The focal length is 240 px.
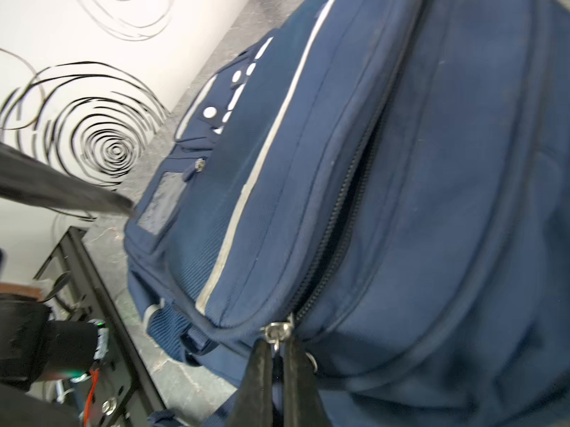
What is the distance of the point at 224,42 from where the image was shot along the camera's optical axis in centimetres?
53.8

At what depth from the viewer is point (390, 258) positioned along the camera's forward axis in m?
0.086

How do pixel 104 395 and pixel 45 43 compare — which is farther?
pixel 45 43

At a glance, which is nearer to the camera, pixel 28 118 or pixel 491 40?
pixel 491 40

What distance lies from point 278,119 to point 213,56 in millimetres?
527

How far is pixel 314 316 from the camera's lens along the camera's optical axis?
9.2cm

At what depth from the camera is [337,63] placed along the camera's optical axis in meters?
0.106

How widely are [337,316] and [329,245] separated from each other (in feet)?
0.082

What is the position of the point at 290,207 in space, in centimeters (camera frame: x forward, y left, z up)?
(9.2, -0.2, 0.2)

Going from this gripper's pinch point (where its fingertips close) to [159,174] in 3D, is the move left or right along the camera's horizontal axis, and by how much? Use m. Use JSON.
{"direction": "left", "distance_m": 0.153}

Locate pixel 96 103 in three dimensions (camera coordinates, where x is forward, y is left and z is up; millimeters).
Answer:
(475, 390, 214)

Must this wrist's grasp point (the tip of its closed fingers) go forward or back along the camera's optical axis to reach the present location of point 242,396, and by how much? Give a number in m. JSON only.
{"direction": "back", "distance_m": 0.032}

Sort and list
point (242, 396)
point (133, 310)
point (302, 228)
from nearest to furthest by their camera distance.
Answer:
point (242, 396)
point (302, 228)
point (133, 310)

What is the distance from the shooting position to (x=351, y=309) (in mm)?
89

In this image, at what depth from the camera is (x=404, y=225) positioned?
0.086 meters

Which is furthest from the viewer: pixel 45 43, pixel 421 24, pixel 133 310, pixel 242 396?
pixel 45 43

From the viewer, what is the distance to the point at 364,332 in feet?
0.292

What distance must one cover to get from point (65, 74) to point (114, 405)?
0.525 metres

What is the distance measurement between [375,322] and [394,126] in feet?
0.233

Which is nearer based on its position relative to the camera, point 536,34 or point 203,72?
point 536,34

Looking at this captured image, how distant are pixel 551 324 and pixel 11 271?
0.762m

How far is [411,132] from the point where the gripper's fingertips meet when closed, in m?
0.096

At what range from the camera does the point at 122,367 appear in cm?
28.8

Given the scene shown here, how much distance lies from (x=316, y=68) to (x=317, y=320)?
0.107m

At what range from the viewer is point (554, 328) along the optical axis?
77 mm

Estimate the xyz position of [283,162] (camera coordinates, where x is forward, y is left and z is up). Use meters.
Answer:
(0.107, 0.001, 0.021)

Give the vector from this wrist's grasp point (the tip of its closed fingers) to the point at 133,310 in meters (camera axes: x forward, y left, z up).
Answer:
(0.237, 0.210, -0.080)
